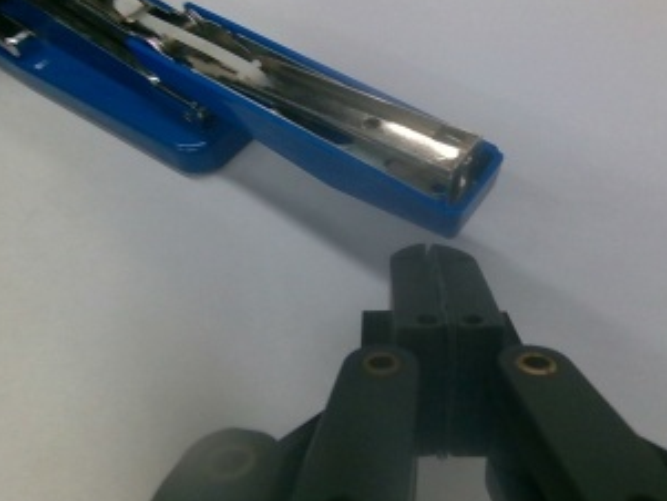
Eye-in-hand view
distance the shiny staple channel located at (360, 111) to the point at (262, 29) (m):
0.102
the shiny staple channel located at (360, 111) depth (from camera) (m):
0.122
the point at (289, 87) distance from lens (m):
0.133
distance from camera to the point at (592, 404) (m):
0.057
the point at (262, 29) behind the point at (293, 369) (depth) (m):
0.074
depth reading for the point at (105, 420) (m):
0.124
the point at (592, 404)–the point at (289, 87) distance (m):
0.108
distance between the point at (105, 420) and the point at (293, 369) (m):
0.047
